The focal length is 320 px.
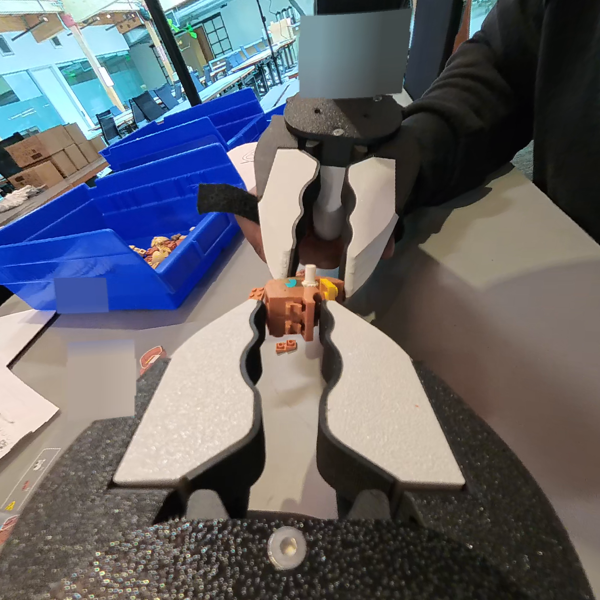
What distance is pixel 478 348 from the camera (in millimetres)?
201

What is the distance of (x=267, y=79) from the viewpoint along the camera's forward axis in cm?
526.0

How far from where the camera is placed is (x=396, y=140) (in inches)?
7.95

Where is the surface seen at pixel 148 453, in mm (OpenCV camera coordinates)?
(-32, 32, 63)

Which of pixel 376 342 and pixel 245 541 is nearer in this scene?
pixel 245 541

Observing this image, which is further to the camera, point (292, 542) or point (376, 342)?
point (376, 342)

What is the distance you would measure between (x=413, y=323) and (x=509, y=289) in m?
0.071

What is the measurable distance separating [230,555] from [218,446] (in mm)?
23

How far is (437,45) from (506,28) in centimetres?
63.5

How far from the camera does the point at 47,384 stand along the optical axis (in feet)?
1.009

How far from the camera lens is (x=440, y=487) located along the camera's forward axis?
0.059m

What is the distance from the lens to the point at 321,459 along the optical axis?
70 millimetres

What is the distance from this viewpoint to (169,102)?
4.976 m

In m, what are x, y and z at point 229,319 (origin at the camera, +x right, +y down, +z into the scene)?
(-0.025, 0.008, 0.111)

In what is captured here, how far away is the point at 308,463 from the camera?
0.568 ft

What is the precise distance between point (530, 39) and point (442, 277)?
0.715ft

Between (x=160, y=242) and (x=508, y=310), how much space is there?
17.42 inches

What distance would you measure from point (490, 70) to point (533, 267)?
0.205 meters

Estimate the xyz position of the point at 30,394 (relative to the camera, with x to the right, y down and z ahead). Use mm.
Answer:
(-264, 93, 297)

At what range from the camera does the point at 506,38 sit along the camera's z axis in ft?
1.026
